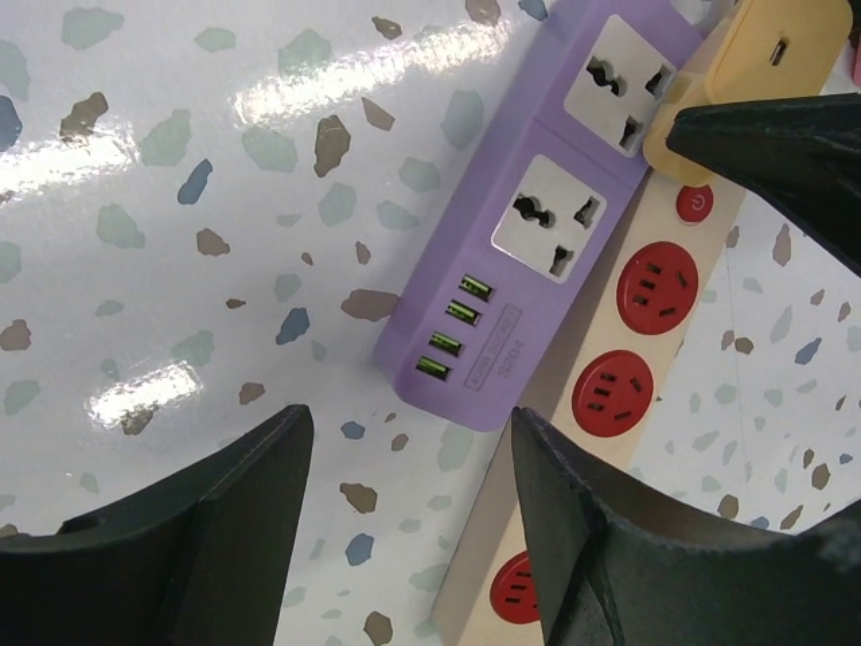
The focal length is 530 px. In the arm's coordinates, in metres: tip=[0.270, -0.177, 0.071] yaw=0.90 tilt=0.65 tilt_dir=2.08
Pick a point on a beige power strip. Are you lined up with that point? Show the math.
Beige power strip: pixel (593, 330)
Spot straight below the gripper: (383, 372)
Error right in the image ≈ 0.080 m
Error up in the image ≈ 0.011 m
Image right, in the arm's axes = (cos(yaw), sin(yaw)) = (cos(0.90), sin(0.90)) = (0.622, 0.783)
Image up, in the arm's axes = (-sin(yaw), cos(yaw)) = (-0.783, 0.622)
Move = error right × image right + error up × image up = 0.080 × (0.622, 0.783) + 0.011 × (-0.783, 0.622) = (0.041, 0.069) m
Target = tip + move = (0.270, -0.177) + (0.041, 0.069) = (0.311, -0.108) m
Distance to move = √(0.041² + 0.069²) = 0.080 m
Lined up (within 0.02 m)? 0.080 ≥ 0.02, so no
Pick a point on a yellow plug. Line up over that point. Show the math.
Yellow plug: pixel (775, 50)
Spot straight below the gripper: (383, 372)
Error right in the image ≈ 0.089 m
Error up in the image ≈ 0.097 m
Image right, in the arm's axes = (cos(yaw), sin(yaw)) = (cos(0.90), sin(0.90)) = (0.622, 0.783)
Image up, in the arm's axes = (-sin(yaw), cos(yaw)) = (-0.783, 0.622)
Move = error right × image right + error up × image up = 0.089 × (0.622, 0.783) + 0.097 × (-0.783, 0.622) = (-0.021, 0.130) m
Target = tip + move = (0.270, -0.177) + (-0.021, 0.130) = (0.249, -0.047) m
Distance to move = √((-0.021)² + 0.130²) = 0.132 m
Lined up to begin with (within 0.02 m)? 0.132 ≥ 0.02, so no
